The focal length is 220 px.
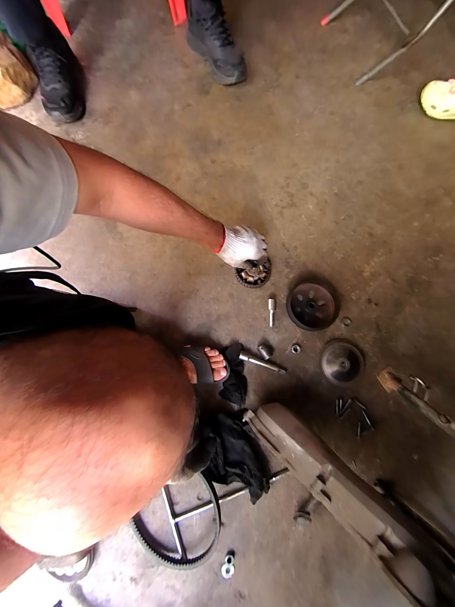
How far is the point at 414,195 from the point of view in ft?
2.307

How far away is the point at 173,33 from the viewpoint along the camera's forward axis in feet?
2.916

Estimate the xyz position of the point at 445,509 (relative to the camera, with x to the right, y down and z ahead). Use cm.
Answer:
(54.3, 51.2, 51.2)

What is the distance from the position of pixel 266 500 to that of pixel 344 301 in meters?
0.554

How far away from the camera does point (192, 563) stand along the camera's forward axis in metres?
0.472

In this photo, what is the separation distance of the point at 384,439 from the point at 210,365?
49.0 centimetres

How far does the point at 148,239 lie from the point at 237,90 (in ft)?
2.102

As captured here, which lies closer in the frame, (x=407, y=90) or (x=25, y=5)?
(x=25, y=5)

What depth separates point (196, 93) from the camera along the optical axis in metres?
0.808

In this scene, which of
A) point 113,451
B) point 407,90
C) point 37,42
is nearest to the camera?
point 113,451

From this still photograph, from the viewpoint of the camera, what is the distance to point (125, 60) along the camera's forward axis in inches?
33.75

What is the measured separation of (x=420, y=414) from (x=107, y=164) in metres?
0.864

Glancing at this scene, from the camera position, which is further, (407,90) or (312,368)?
(407,90)

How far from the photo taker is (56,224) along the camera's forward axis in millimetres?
251

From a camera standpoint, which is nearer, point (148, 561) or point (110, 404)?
point (110, 404)

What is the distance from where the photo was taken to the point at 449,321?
0.608m

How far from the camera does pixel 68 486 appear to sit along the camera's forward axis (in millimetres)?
109

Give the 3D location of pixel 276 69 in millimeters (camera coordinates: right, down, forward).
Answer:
(181, -849, 826)

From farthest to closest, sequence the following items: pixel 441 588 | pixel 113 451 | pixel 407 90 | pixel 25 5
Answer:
pixel 407 90
pixel 25 5
pixel 441 588
pixel 113 451

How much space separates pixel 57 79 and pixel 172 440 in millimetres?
1101

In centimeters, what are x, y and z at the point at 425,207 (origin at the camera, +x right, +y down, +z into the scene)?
(63.5, -30.5, 69.4)

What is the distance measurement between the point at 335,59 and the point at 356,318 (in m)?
0.986

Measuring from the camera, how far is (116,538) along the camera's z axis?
51.7cm
